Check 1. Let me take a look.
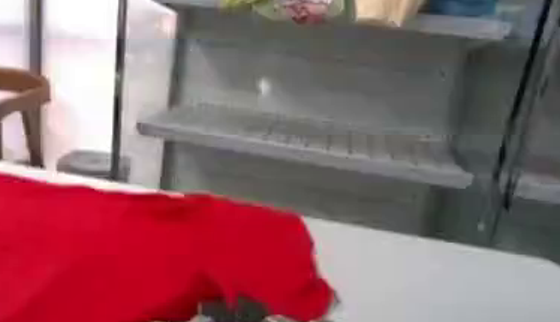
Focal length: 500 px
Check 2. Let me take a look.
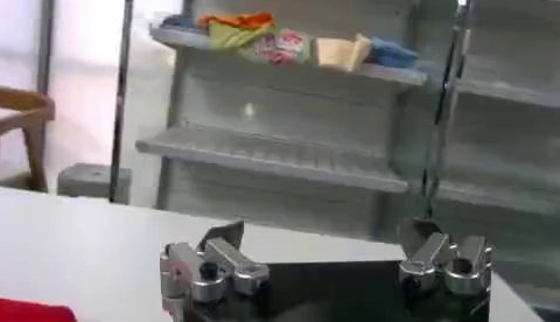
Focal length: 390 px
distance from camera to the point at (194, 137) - 145.9 centimeters
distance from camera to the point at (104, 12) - 182.4 centimeters
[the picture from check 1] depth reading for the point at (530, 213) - 157.0 centimeters
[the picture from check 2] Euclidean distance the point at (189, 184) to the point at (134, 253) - 123.1 centimeters
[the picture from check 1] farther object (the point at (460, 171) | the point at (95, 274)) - The point at (460, 171)
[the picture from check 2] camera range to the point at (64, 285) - 38.5 centimeters
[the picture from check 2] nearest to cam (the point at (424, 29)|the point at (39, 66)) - The point at (424, 29)
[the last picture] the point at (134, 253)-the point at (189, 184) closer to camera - The point at (134, 253)
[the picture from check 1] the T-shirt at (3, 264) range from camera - 41.0 centimeters
